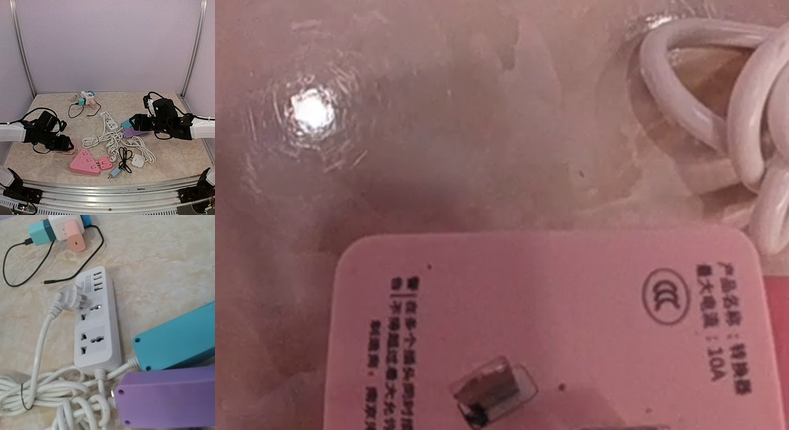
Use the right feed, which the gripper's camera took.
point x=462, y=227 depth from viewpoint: 0.133 meters
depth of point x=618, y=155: 0.142 meters
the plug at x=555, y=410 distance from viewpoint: 0.067 meters
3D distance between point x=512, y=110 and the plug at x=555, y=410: 0.084 meters
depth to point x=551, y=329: 0.071 meters
